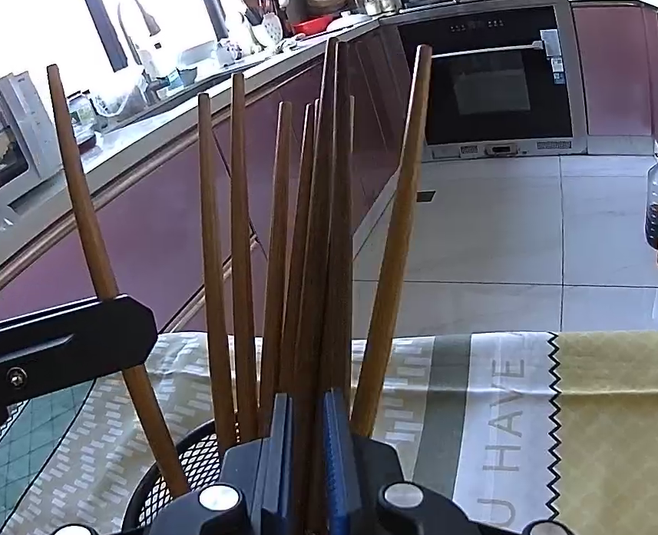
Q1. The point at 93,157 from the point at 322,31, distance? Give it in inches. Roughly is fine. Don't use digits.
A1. Fifty-nine inches.

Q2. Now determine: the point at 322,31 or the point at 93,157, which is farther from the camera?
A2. The point at 322,31.

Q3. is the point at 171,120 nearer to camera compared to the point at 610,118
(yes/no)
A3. Yes.

